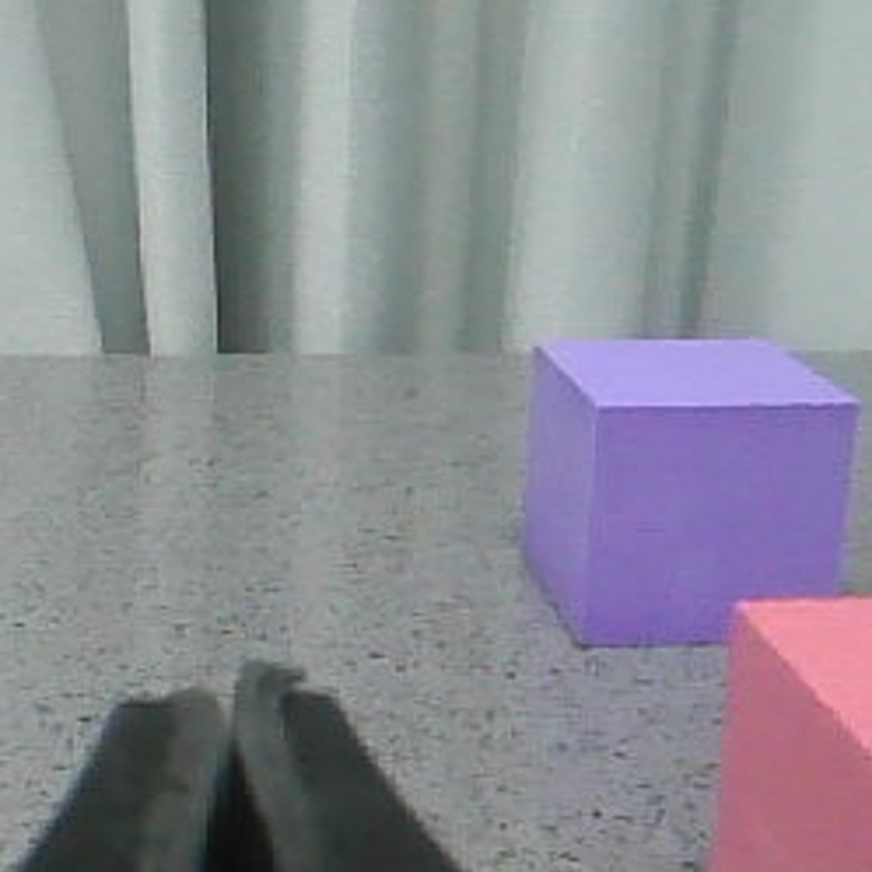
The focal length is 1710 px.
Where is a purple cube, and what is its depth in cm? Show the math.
Location: (688, 460)
Opposite edges: (527, 492), (845, 492)
Size in pixels = 845 - 527 = 318 px
Actual size ≈ 8.0 cm
Depth = focal length · actual size / size in pixels = 1710 · 8.0 / 318 = 43.0 cm
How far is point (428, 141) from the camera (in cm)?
68.3
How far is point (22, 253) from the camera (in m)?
0.656
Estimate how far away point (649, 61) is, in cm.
65.3
